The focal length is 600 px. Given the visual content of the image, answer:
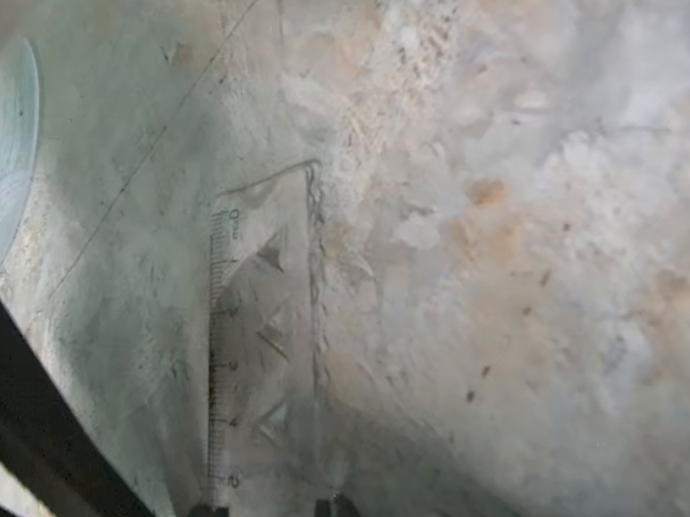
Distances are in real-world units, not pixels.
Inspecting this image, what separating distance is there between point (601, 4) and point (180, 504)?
4.42 inches

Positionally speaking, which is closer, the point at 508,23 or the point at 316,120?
the point at 508,23

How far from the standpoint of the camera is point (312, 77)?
0.365 ft

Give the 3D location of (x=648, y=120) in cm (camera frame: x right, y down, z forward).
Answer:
(3.5, -1.6, 7.6)

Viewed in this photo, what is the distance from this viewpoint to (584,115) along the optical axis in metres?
0.081

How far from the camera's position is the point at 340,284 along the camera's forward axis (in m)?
0.103

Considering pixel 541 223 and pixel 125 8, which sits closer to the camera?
pixel 541 223

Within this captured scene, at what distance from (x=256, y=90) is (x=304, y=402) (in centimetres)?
5.8

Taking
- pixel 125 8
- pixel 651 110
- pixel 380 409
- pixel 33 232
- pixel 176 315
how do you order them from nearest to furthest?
1. pixel 651 110
2. pixel 380 409
3. pixel 176 315
4. pixel 125 8
5. pixel 33 232

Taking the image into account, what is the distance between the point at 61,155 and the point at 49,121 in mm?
18

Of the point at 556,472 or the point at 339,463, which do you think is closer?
the point at 556,472

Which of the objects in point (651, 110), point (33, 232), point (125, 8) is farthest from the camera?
point (33, 232)

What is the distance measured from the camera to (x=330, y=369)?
4.07 inches

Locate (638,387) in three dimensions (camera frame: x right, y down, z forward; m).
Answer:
(0.032, 0.013, 0.076)

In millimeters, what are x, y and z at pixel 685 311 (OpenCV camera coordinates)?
(37, 5, 73)

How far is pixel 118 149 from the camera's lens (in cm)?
15.6

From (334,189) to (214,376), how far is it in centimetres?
4.5

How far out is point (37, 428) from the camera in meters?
0.103

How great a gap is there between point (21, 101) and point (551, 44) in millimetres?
196

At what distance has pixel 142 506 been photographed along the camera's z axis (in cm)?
11.0

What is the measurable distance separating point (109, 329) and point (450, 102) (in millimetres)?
102

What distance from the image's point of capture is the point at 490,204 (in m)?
0.088

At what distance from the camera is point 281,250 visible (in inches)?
4.45
